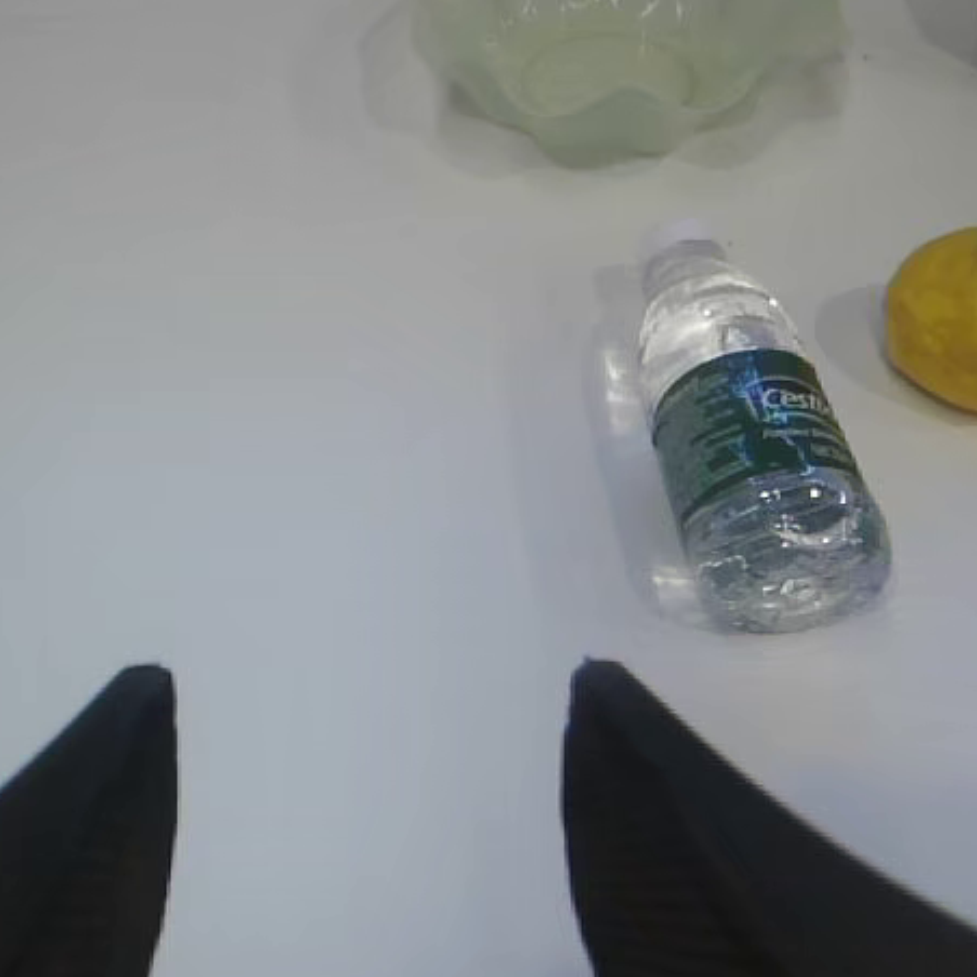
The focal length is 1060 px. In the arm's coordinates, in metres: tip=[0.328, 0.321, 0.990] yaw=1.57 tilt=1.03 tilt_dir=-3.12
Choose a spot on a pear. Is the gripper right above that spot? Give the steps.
Pear: at (973, 314)
Where the gripper would land: below the picture
Error right in the picture: about 0.220 m
Error up in the picture: about 0.237 m
Picture right, in the arm's axes = (cos(yaw), sin(yaw)) = (cos(1.57), sin(1.57)) = (0.001, 1.000)
Picture up, in the arm's axes = (-sin(yaw), cos(yaw)) = (-1.000, 0.001)
Move = error right * picture right + error up * picture up = 0.220 * (0.001, 1.000) + 0.237 * (-1.000, 0.001) = (-0.237, 0.220) m
New position = tip + move = (0.328, 0.321) + (-0.237, 0.220) = (0.091, 0.541) m
Length of the move = sqrt((-0.237)^2 + 0.220^2) = 0.323 m
Lined up (within 0.02 m)? 0.323 >= 0.02, so no
